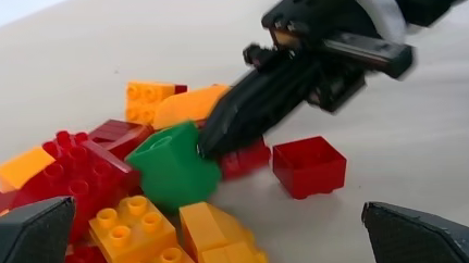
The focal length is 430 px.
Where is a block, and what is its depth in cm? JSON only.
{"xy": [173, 166], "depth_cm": 22.0}
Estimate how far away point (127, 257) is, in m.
0.183
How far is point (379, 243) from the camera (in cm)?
9.4
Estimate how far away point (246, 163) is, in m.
0.255
